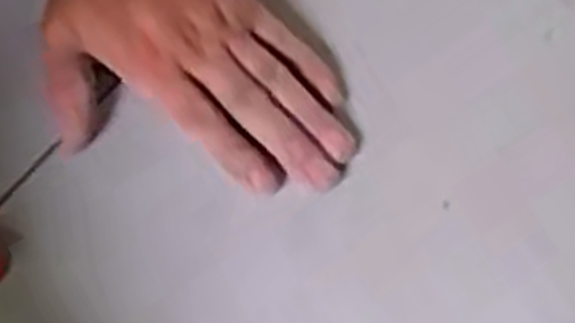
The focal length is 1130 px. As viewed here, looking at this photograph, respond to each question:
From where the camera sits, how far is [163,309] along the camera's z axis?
1.656ft

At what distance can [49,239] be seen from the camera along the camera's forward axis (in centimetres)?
51.8

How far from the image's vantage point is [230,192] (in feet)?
1.734

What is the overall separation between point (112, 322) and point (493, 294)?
17.3 cm

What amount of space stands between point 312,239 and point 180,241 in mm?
61

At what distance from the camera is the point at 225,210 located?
526 mm

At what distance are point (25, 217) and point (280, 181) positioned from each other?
12.0 centimetres

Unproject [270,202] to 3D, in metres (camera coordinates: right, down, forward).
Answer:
(-0.008, 0.019, 0.528)

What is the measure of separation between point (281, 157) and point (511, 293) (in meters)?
0.123

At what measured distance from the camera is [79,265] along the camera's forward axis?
51.4 centimetres

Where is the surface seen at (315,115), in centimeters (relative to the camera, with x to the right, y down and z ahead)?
(1.4, -2.2, 54.8)

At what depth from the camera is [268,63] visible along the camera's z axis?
555 mm

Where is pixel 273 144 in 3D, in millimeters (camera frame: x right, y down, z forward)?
(-7, -8, 537)

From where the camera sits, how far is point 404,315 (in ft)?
1.628

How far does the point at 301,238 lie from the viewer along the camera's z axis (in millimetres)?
517

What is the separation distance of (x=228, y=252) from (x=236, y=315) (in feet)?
0.102

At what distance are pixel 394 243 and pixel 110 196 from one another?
0.441 feet

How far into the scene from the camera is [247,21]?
0.566 m
